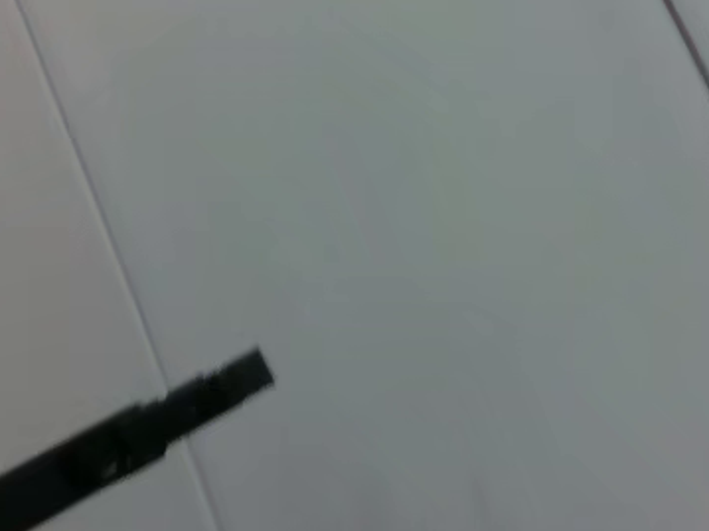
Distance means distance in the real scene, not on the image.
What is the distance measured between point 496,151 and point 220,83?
18.2cm

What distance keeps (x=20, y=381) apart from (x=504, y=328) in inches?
13.21

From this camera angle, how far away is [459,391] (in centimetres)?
58.6

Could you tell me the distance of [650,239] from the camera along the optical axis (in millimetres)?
545

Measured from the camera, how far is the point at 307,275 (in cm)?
64.4

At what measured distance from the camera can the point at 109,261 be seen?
0.734 meters

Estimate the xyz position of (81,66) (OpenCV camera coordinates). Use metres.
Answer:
(-0.162, -0.120, 0.735)

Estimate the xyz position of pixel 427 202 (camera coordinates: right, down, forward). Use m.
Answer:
(0.037, -0.032, 0.600)

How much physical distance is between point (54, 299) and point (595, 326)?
0.357m

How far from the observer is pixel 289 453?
650mm

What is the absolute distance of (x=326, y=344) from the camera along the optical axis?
25.02 inches

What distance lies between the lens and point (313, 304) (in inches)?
25.23

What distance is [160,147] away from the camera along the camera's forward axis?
705 millimetres

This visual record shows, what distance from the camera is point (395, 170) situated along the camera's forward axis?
611 millimetres

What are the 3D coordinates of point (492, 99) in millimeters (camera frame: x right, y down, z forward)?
(68, -82, 583)

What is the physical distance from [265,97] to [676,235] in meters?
0.244

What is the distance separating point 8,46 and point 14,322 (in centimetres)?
17.5

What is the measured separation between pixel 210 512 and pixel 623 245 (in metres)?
0.280
